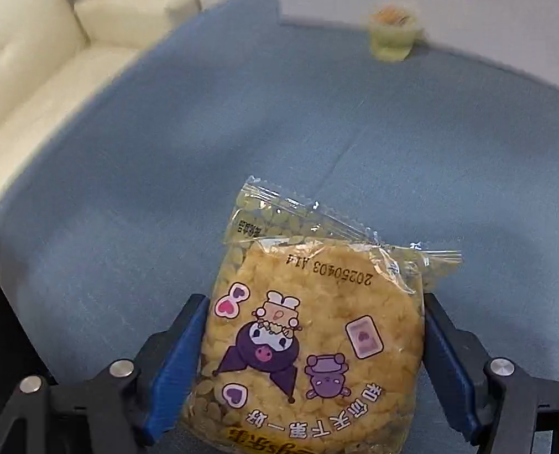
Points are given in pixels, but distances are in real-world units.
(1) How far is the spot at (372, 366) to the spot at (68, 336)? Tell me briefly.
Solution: Straight line: 14.7 centimetres.
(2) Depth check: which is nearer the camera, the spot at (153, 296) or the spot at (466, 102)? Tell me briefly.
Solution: The spot at (153, 296) is in front.
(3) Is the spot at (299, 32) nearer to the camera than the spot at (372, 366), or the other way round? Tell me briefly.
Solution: The spot at (372, 366) is nearer.
